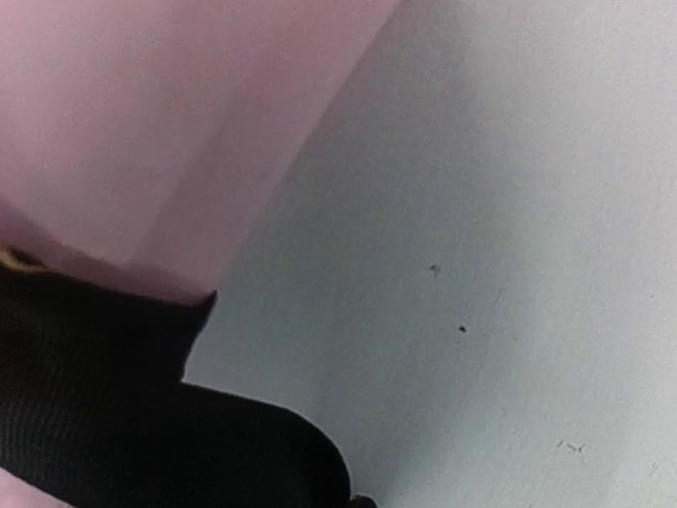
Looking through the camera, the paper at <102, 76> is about 9 centimetres away.
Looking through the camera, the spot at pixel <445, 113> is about 9 centimetres away.
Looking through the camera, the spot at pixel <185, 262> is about 9 centimetres away.
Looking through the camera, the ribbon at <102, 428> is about 9 centimetres away.
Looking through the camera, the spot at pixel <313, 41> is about 9 centimetres away.
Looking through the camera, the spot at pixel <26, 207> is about 9 centimetres away.
